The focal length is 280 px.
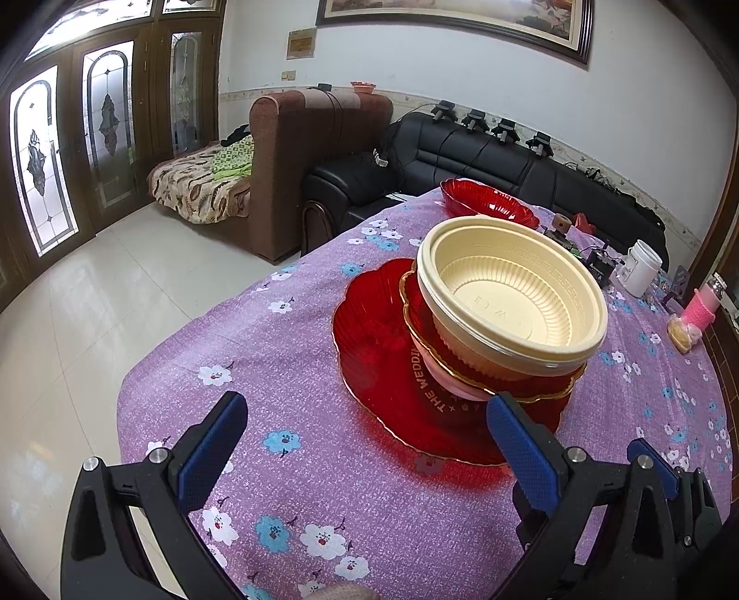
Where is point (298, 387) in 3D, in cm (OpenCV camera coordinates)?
(-5.1, 5.7, 20.0)

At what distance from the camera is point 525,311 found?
0.205m

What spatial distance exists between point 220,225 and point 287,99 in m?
1.001

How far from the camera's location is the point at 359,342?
0.231m

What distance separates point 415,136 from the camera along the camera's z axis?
4.500 ft

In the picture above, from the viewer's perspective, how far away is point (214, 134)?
2287mm

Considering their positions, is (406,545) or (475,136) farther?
(475,136)

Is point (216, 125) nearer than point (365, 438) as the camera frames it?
No

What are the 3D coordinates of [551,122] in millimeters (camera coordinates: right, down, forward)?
(1043, -1070, 1095)

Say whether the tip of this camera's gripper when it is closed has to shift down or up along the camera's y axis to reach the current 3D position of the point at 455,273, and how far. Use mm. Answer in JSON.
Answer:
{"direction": "up", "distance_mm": 65}

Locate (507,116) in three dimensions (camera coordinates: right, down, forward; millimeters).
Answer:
(812, -1129, 1219)

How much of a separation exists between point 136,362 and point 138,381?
1162mm

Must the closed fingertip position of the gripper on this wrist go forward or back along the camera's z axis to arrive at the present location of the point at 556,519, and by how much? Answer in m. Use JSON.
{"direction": "back", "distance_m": 0.090}

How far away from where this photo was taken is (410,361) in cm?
23.6

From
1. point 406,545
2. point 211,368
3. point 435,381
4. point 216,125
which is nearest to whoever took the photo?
point 406,545

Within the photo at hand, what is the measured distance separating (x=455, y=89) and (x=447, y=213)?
147.4 centimetres

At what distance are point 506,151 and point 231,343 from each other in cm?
155.4

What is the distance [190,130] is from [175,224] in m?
1.243

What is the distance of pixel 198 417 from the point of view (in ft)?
0.539

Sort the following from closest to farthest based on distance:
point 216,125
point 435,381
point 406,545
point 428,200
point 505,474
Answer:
point 406,545 < point 505,474 < point 435,381 < point 428,200 < point 216,125

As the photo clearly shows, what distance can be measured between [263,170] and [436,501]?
1.345 meters

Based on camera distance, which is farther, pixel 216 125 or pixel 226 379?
pixel 216 125

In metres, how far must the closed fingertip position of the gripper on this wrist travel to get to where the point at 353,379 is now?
0.048

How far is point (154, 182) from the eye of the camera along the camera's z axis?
1662mm

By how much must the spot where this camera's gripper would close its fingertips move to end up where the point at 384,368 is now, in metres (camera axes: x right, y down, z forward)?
(0.014, 0.012, 0.098)

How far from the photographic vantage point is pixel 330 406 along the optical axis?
0.640 feet

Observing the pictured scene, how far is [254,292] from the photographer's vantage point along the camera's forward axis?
262 mm
